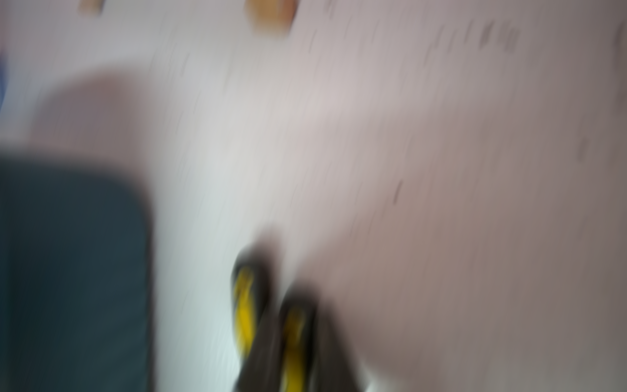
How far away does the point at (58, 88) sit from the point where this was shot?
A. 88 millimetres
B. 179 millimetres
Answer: B
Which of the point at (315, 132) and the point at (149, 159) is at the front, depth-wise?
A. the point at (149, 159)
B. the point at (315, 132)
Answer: B
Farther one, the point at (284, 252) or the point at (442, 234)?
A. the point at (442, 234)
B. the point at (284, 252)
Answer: B
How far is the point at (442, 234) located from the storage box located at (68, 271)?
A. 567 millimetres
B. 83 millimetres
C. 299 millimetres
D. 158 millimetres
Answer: D
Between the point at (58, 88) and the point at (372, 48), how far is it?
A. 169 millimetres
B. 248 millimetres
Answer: B
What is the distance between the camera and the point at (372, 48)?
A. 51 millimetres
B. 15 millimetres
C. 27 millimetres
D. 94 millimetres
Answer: D
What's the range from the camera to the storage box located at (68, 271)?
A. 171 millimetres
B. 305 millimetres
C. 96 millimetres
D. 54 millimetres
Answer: C
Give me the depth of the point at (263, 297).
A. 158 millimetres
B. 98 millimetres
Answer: B
